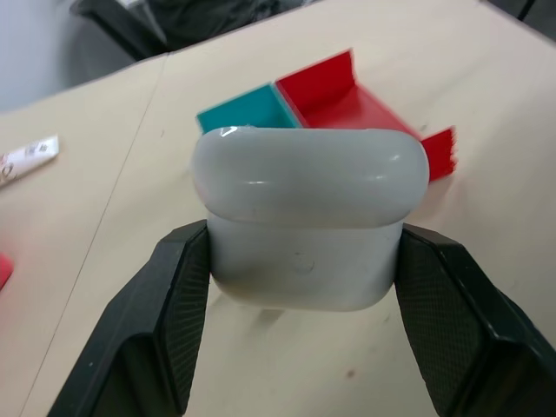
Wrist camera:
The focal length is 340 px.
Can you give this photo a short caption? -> Gripper holding a glossy white object
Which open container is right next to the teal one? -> The red one
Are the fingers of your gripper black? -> Yes, they are
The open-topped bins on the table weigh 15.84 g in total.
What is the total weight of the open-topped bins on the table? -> The open-topped bins weigh 15.84 g in total.
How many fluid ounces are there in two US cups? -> There are 16 US fluid ounces in two US cups.
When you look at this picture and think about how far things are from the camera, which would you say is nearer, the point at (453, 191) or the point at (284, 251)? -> point at (284, 251)
